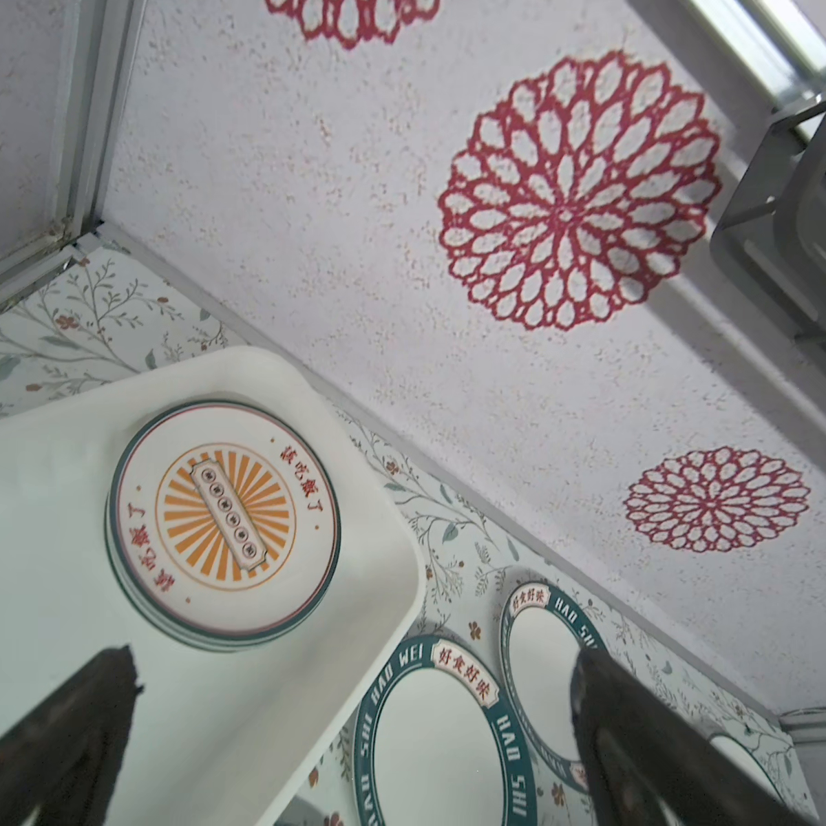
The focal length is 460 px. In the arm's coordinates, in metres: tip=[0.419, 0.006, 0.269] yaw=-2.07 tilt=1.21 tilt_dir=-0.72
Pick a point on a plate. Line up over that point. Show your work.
Plate: at (442, 767)
Spot straight below the gripper: (117, 764)
Gap right in the image ~ 0.247 m
Gap up in the image ~ 0.004 m
Image right, in the arm's axes = (cos(yaw), sin(yaw)) = (cos(-2.07), sin(-2.07)) = (-0.479, -0.878)
Image up, in the arm's axes = (-sin(yaw), cos(yaw)) = (0.878, -0.479)
Move = gap right * image right + gap up * image up = 0.247 * (-0.479, -0.878) + 0.004 * (0.878, -0.479) = (-0.115, -0.219) m
Goal = tip + move = (0.419, 0.006) + (-0.115, -0.219) = (0.304, -0.213) m
Length of the move = sqrt((-0.115)**2 + (-0.219)**2) = 0.247 m
Lined up to begin with (within 0.02 m)? 0.247 >= 0.02, so no
